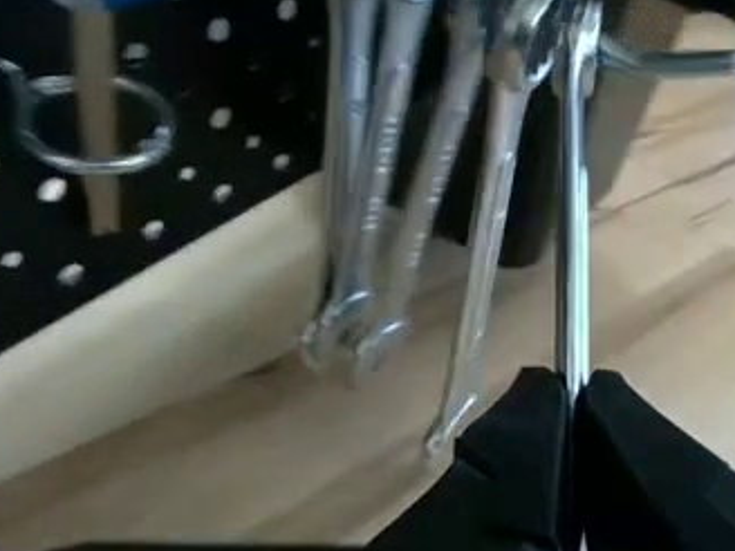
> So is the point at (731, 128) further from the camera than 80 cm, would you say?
No
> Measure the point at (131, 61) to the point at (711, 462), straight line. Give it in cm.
16.3 cm
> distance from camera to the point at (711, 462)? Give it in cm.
7.0 cm
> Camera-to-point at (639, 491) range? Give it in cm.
6.5 cm
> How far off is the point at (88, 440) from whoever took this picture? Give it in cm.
20.1 cm
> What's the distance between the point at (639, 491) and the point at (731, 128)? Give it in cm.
39.2 cm
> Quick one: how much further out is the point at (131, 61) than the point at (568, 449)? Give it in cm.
10.4 cm
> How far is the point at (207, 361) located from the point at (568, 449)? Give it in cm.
16.0 cm
